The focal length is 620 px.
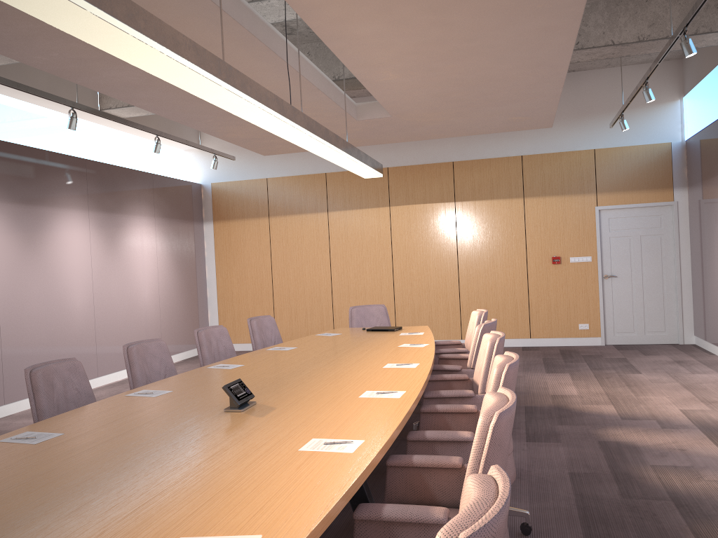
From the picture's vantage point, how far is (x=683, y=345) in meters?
9.29

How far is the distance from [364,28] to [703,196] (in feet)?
20.8

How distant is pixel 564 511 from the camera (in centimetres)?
358

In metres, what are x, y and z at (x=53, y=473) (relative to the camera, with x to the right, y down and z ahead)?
(-1.16, 0.78, 2.35)

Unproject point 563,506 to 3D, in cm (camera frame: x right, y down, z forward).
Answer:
(119, 139, 363)

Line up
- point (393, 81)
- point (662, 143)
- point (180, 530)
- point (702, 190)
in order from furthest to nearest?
point (662, 143) > point (702, 190) > point (393, 81) > point (180, 530)

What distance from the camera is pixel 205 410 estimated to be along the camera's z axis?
3271mm

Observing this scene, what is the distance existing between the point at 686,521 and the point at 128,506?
292 centimetres

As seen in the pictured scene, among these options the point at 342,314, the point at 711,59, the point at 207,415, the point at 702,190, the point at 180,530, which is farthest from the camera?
the point at 342,314

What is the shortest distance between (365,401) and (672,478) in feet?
7.15

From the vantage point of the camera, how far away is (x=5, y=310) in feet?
22.5

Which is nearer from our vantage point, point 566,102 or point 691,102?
point 691,102

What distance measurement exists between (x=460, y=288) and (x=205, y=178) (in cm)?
496

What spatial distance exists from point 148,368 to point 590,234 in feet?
23.7

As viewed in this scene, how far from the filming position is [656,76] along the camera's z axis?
9353 mm

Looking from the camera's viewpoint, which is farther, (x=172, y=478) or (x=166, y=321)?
(x=166, y=321)

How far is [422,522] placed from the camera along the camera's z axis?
211 cm

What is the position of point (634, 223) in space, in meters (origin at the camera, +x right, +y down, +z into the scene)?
(4.21, -0.70, 9.52)

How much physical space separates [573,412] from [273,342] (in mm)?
3130

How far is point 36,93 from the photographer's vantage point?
5.71 meters

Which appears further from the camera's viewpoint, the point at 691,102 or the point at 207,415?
the point at 691,102

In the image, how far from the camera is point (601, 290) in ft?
31.5

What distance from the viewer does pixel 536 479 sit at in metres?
4.09
